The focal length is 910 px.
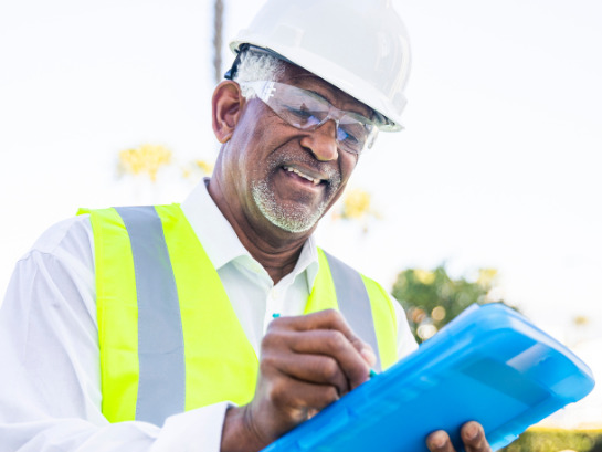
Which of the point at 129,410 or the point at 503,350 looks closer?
the point at 503,350

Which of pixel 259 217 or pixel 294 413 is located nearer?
pixel 294 413

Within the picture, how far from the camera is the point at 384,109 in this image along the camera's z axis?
1881 mm

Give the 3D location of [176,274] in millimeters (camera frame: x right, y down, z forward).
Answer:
(-253, 99, 1847)

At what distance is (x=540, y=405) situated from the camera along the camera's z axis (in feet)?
4.32

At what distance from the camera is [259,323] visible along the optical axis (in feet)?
6.61

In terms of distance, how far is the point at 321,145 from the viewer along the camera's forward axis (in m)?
1.88

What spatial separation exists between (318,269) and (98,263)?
65 cm

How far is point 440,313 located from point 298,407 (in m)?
15.1

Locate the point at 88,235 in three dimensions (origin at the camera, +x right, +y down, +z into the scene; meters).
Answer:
(-0.41, 0.02, 1.77)

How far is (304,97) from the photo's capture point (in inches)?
73.4

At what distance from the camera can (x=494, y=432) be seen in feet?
4.45

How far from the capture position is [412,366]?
1125 mm

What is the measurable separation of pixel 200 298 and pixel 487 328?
2.80 feet

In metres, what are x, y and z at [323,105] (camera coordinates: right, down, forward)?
(0.05, -0.25, 1.87)

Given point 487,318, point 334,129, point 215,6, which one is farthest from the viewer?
point 215,6

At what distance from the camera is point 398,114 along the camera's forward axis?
1948mm

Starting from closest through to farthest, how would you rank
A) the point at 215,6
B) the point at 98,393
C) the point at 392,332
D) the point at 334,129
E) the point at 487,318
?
1. the point at 487,318
2. the point at 98,393
3. the point at 334,129
4. the point at 392,332
5. the point at 215,6

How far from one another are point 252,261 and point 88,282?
45 cm

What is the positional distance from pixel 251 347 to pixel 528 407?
2.26ft

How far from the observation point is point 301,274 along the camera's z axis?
2207mm

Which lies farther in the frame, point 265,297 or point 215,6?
point 215,6

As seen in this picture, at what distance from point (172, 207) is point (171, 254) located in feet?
0.76
